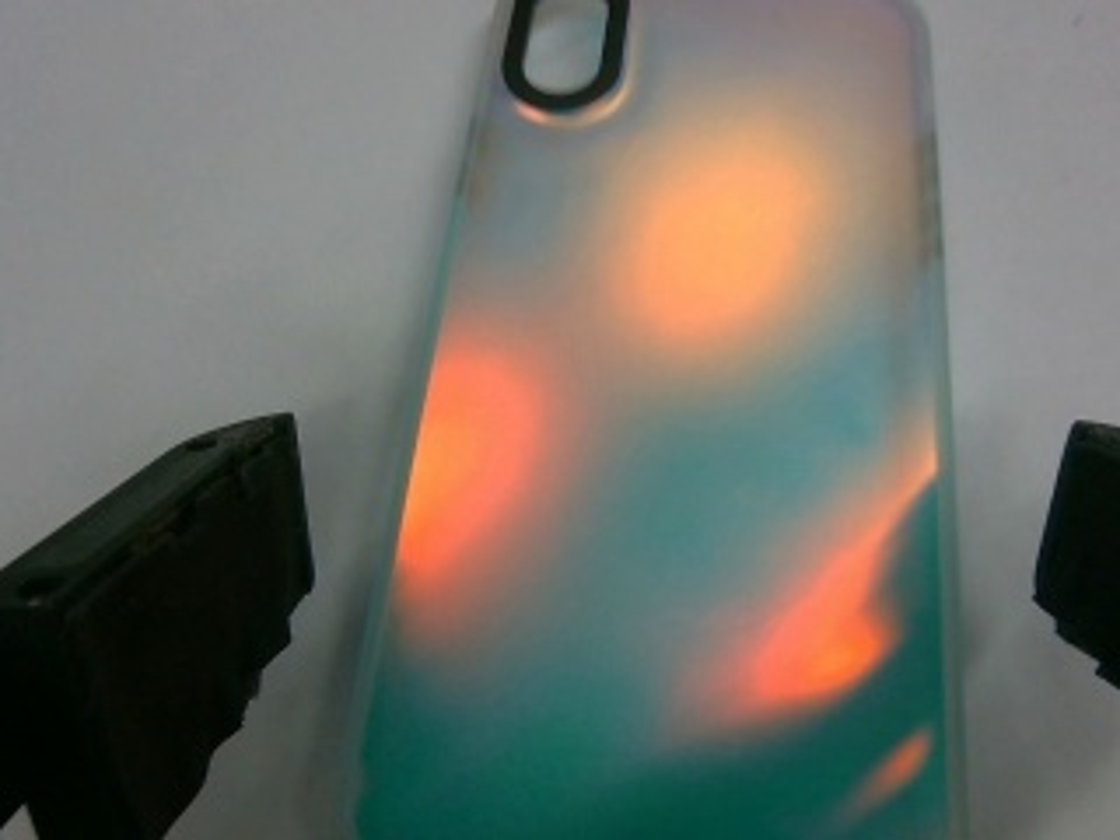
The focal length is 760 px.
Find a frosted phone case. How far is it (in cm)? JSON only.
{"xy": [659, 673], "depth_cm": 8.7}
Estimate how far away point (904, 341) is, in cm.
11.7
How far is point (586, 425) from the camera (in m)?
0.112
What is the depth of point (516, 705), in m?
0.086
